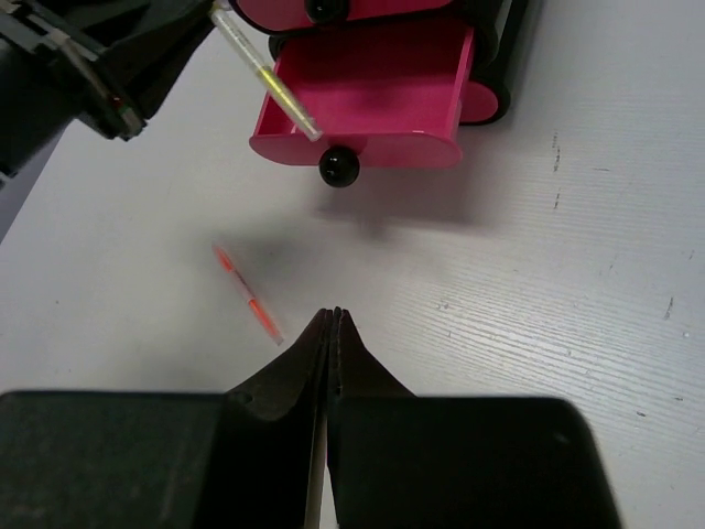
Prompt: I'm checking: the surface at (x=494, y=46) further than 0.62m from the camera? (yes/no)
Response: no

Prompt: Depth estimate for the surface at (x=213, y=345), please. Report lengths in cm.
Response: 42cm.

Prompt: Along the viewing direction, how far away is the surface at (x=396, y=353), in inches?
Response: I'd estimate 13in.

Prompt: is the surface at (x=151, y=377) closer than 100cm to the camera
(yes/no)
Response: yes

